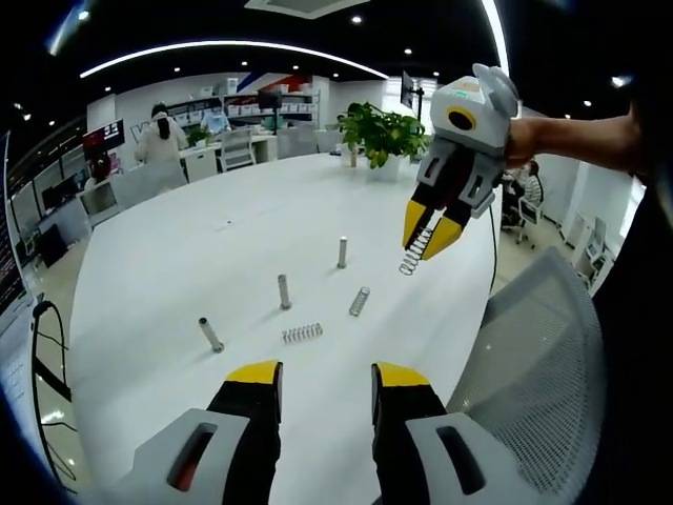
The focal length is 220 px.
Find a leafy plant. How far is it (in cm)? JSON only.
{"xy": [386, 134], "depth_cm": 72.5}
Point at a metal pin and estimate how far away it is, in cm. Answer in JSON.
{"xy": [206, 328], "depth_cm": 21.6}
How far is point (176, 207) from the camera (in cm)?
63.8
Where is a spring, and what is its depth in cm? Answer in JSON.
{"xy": [300, 334], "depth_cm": 28.1}
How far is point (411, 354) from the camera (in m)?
0.258
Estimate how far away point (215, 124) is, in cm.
336.7
